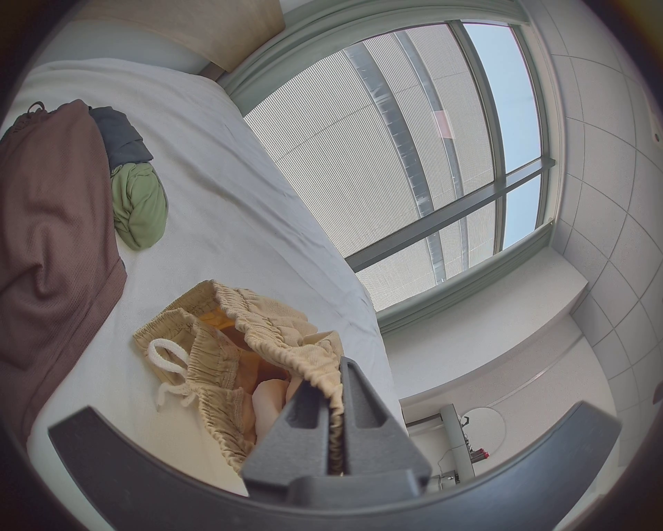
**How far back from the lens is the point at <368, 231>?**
4.8 feet

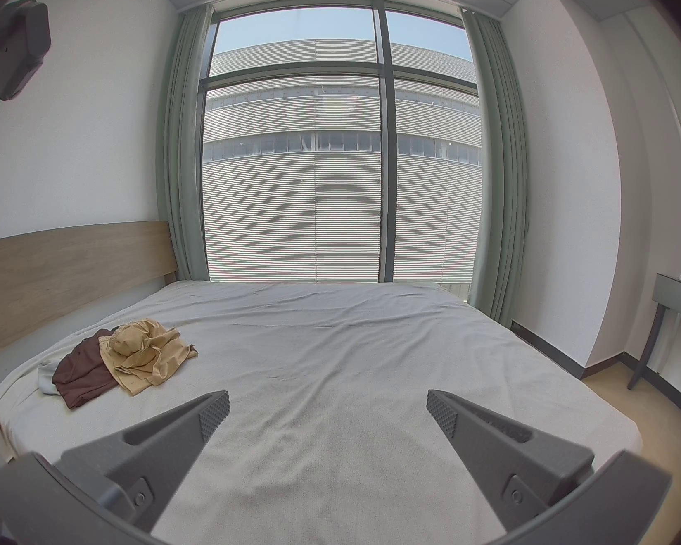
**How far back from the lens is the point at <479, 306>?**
4.8 feet

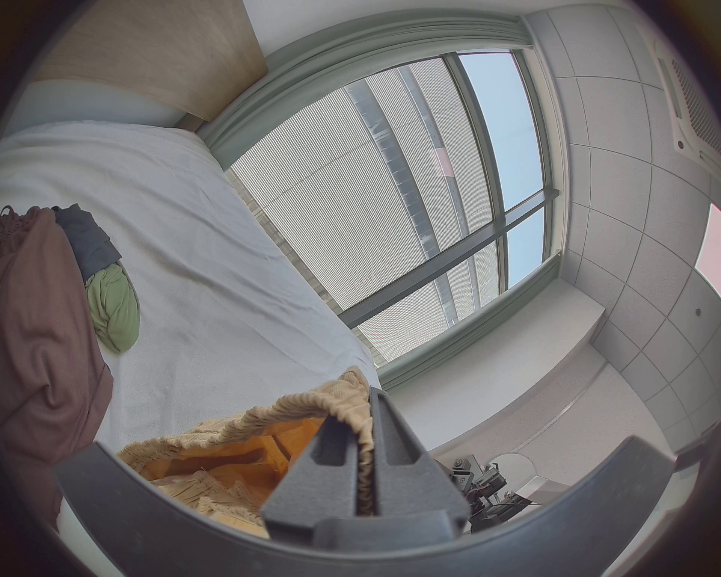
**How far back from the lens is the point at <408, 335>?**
6.1 feet

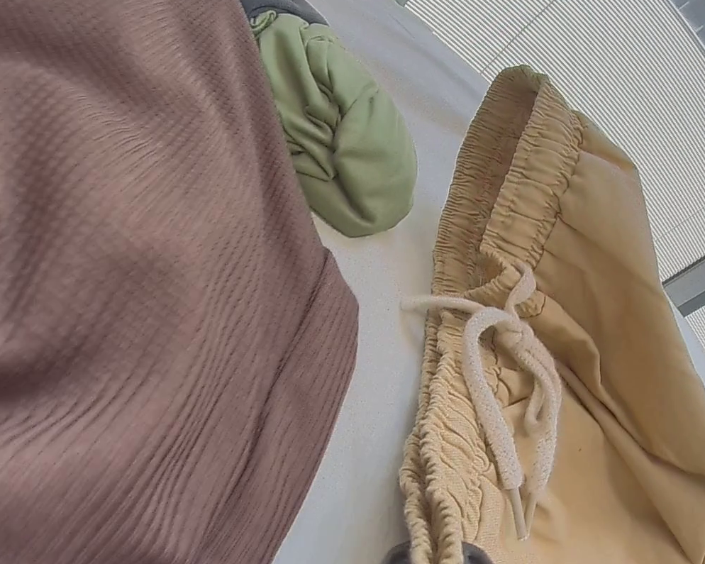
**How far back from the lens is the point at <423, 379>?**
0.4 feet

